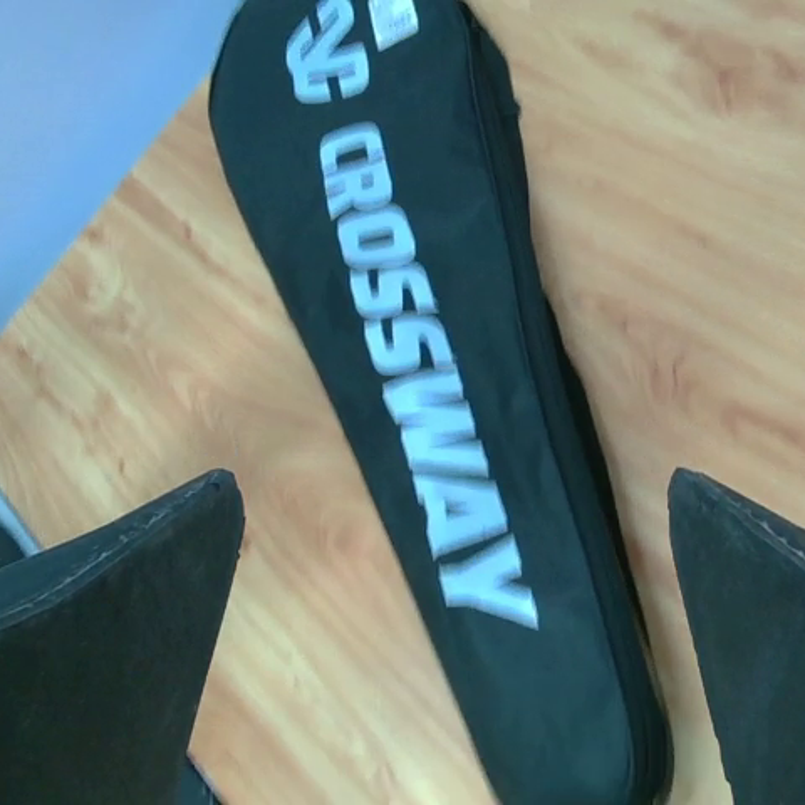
Relative to the end effector, the bag @ [366, 133] falls on the left.
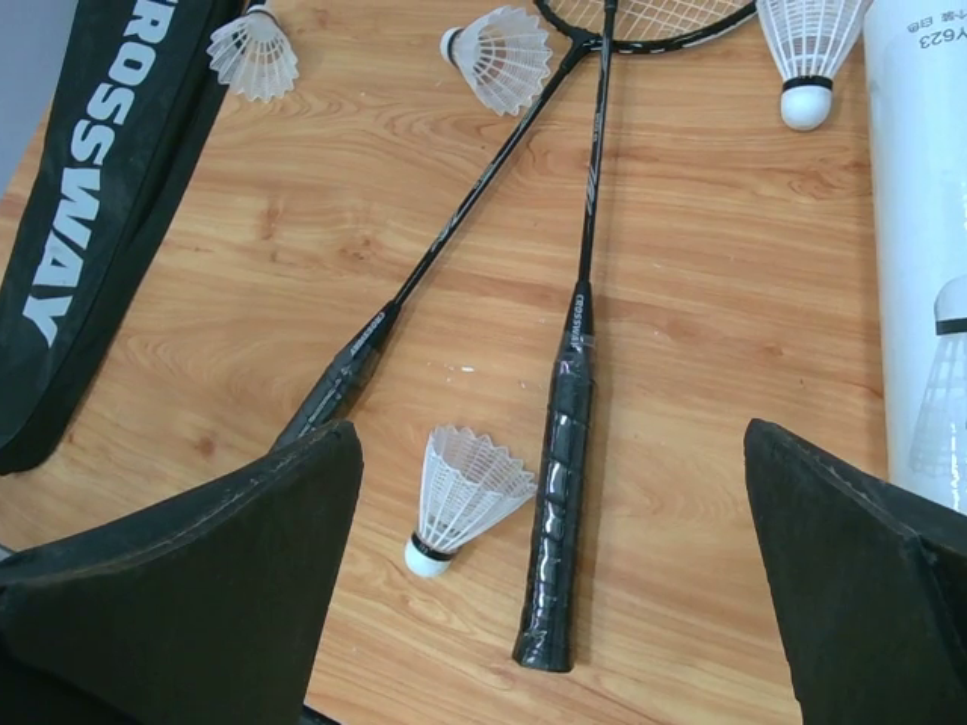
Relative to the end effector, the shuttlecock @ [494, 49] falls on the left.
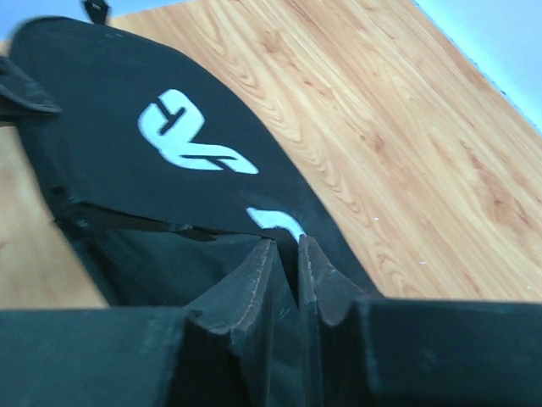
Relative to the end effector, the bag @ [169, 178] falls on the left.
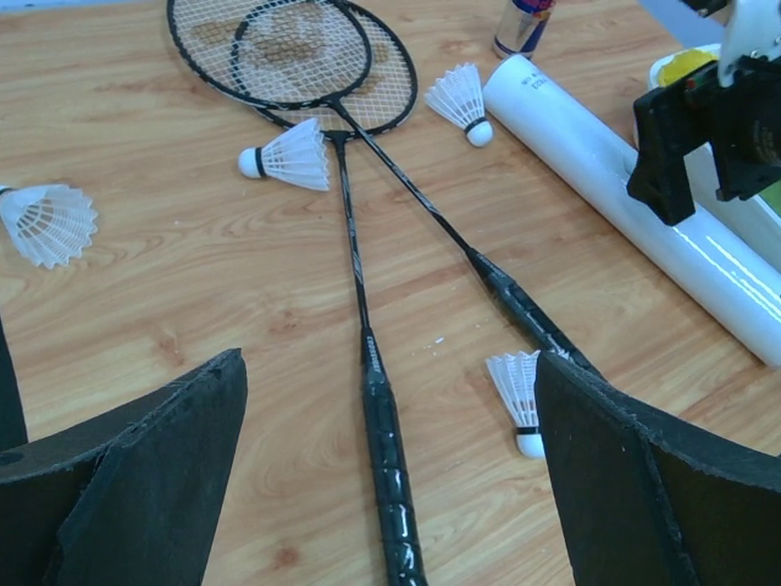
Relative to the end effector, the shuttlecock @ [45, 213] falls on the left.
